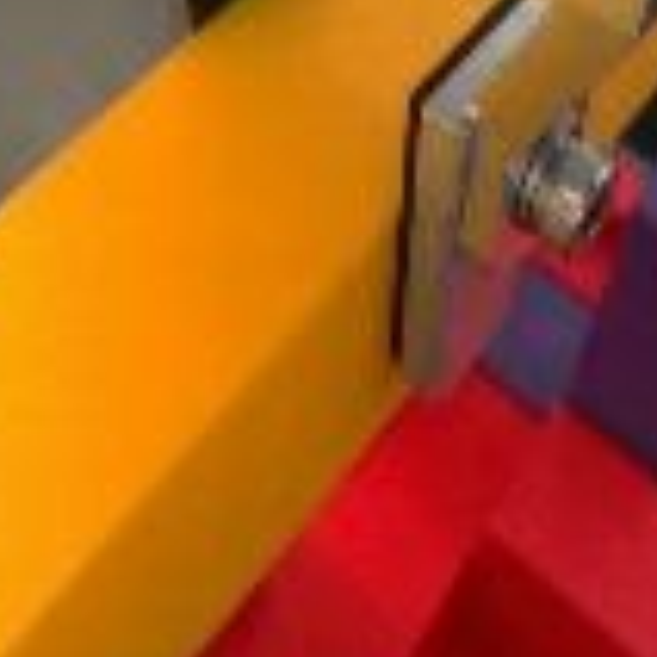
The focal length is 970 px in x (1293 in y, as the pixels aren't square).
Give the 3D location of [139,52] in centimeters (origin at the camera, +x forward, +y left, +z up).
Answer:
(37.2, 7.2, 7.8)

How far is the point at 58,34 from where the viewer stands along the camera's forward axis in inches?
14.78

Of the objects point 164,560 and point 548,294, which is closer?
point 164,560

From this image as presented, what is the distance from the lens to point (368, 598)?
0.755 ft

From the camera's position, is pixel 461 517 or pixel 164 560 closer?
pixel 164 560

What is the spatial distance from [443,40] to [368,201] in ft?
0.084

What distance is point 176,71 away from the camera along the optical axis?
0.438 ft

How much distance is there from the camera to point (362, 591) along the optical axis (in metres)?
0.231

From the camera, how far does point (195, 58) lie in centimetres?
13.5

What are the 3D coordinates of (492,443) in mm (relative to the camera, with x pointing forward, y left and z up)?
(251, -42, -23)

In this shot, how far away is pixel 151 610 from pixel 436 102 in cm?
5.5

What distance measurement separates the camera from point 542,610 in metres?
0.232

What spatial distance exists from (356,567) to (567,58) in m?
0.142

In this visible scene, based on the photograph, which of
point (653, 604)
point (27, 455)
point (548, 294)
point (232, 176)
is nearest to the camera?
point (27, 455)

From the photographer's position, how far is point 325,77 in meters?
0.133

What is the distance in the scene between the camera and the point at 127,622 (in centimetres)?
10.9

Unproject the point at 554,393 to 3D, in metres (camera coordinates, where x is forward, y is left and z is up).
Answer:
(0.258, -0.060, -0.013)

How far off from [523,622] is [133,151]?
6.03 inches

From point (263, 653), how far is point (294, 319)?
0.124 m

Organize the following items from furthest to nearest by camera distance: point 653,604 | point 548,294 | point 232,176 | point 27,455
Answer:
point 548,294 > point 653,604 > point 232,176 > point 27,455

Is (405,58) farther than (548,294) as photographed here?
No

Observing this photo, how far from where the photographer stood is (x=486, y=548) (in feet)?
0.766
